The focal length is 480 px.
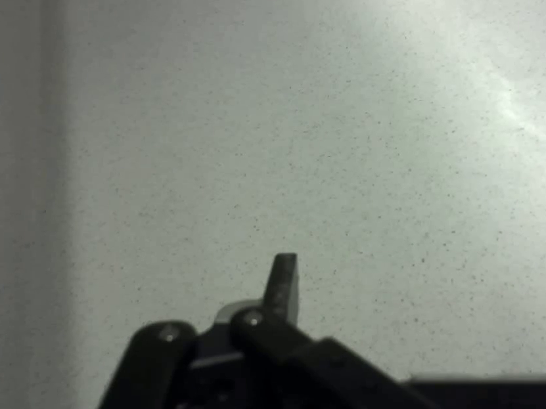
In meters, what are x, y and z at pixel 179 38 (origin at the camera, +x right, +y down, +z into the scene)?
(-0.097, -0.175, 0.524)

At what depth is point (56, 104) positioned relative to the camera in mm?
547

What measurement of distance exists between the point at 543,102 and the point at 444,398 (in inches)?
12.67

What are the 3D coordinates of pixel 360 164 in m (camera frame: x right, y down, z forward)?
(0.069, -0.032, 0.373)

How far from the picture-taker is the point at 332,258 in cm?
34.7

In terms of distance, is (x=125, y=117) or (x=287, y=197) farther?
(x=125, y=117)

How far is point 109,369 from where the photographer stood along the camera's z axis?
1.244ft

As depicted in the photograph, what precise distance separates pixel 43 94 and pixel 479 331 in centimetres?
50.9

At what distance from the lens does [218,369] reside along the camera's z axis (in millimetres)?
114

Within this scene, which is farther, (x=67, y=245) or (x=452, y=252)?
(x=67, y=245)

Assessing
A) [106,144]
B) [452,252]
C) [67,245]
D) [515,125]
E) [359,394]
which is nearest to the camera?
[359,394]

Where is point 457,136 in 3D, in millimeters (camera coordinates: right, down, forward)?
(140, -51, 351)

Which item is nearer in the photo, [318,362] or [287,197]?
[318,362]

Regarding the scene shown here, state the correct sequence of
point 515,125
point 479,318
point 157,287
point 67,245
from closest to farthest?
point 479,318 → point 515,125 → point 157,287 → point 67,245

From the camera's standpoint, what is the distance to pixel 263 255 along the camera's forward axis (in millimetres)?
371

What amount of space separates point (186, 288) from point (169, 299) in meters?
0.016

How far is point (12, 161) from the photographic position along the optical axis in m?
0.490

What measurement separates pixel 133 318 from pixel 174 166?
0.136m

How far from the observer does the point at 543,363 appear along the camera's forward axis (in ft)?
0.876

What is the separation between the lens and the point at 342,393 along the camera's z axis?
8.3cm

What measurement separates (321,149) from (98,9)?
37.4cm

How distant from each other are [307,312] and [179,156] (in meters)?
0.194

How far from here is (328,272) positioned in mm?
345
